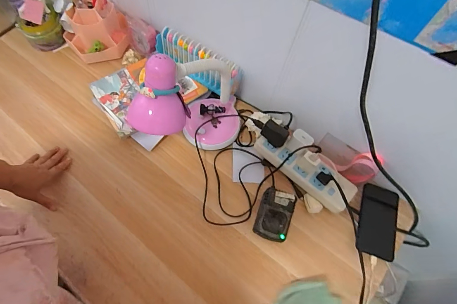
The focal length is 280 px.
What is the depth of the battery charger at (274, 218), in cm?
59.1
